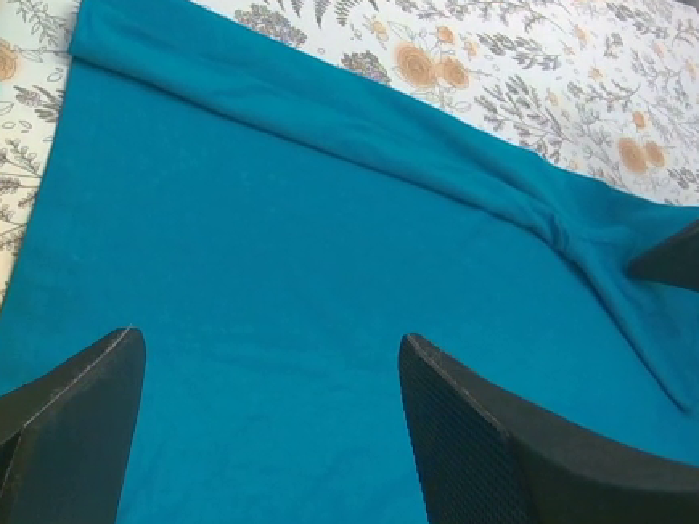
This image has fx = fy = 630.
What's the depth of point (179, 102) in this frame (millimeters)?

The estimated depth of point (179, 102) from the camera is 377 millimeters.

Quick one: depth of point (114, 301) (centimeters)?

Point (114, 301) is at a depth of 31.7 centimeters.

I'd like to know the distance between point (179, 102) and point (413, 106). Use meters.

The vector from point (179, 102) to point (413, 106) has a length of 0.183 meters.

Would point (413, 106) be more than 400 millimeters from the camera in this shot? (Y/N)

Y

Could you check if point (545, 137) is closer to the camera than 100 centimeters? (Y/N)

Y

